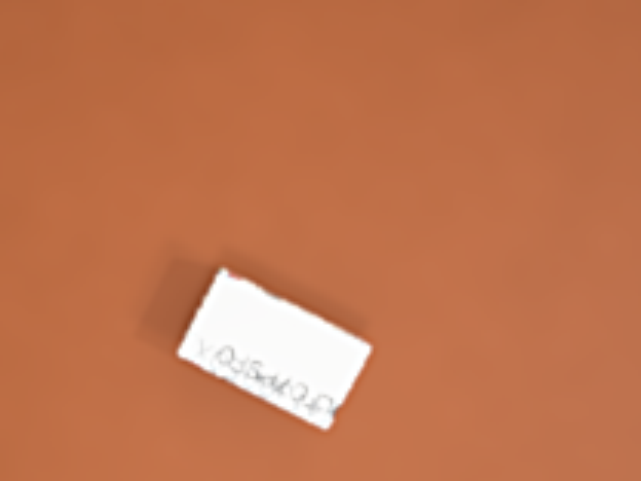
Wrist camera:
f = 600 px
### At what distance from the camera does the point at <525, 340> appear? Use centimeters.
about 39.7 cm

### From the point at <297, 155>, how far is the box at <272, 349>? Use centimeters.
about 11.8 cm

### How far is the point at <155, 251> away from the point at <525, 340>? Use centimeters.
about 23.7 cm

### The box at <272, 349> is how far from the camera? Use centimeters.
about 34.4 cm

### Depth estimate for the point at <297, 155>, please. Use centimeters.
about 37.3 cm

